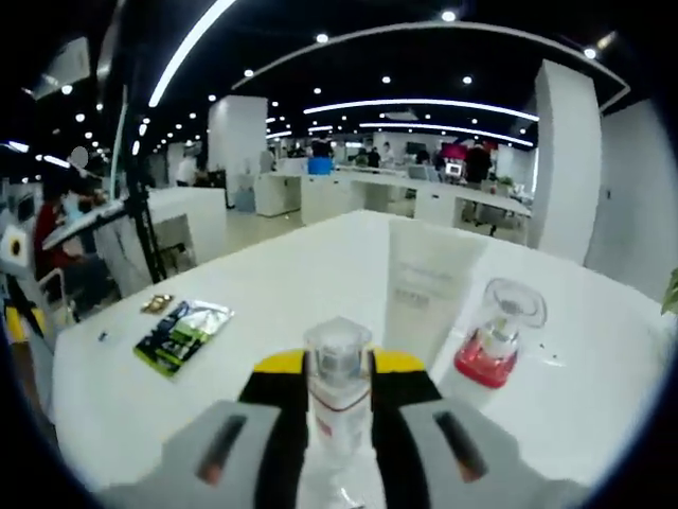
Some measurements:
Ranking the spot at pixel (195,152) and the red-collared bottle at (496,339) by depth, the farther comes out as the spot at pixel (195,152).
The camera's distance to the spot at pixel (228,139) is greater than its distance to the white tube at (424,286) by 11.3 feet.
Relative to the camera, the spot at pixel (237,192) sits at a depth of 12.5 feet.
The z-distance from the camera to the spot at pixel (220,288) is 1.2 feet.
